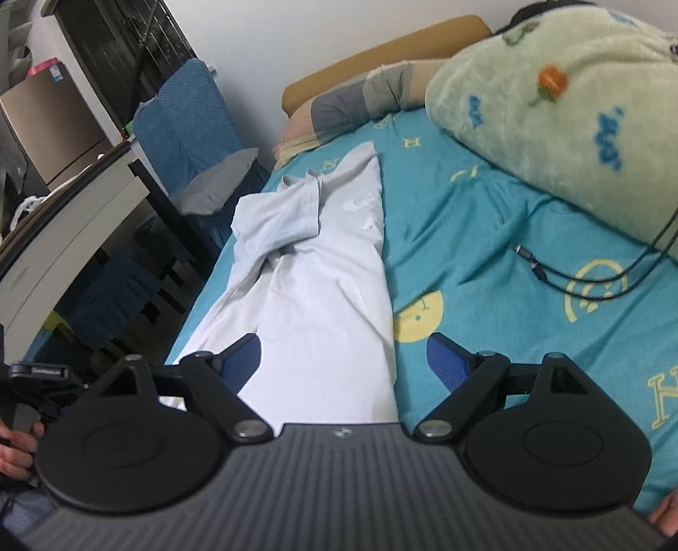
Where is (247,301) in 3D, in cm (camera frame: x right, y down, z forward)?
(-14.3, 5.2, 44.1)

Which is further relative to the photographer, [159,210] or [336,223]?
[159,210]

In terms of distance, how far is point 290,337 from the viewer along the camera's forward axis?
346mm

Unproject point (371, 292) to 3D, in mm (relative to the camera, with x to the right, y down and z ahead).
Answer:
(28, 28, 333)

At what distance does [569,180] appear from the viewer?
27.4 cm

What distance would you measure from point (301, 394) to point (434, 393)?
124 mm

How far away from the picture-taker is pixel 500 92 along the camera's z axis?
1.086ft

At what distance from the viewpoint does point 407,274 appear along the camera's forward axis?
1.182 feet

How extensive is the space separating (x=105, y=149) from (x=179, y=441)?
2.300 m

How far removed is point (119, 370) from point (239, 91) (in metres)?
1.482

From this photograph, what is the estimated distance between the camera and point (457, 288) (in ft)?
1.026

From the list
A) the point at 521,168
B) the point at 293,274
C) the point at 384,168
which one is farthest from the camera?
the point at 384,168

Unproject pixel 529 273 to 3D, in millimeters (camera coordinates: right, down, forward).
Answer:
(190, 8, 288)

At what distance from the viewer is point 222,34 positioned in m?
1.039

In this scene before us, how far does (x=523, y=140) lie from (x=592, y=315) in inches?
8.94

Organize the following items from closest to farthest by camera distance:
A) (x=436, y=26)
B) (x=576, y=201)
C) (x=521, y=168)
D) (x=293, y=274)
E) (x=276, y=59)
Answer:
(x=576, y=201) → (x=521, y=168) → (x=293, y=274) → (x=436, y=26) → (x=276, y=59)

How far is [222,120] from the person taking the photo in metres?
1.136

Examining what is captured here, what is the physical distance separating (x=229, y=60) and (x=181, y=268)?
1.278 m

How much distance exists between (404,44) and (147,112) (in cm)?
128.2

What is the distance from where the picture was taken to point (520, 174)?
367 mm

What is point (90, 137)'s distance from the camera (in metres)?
1.422

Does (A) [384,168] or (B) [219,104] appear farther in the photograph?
(B) [219,104]

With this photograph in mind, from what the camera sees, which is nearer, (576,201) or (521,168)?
(576,201)
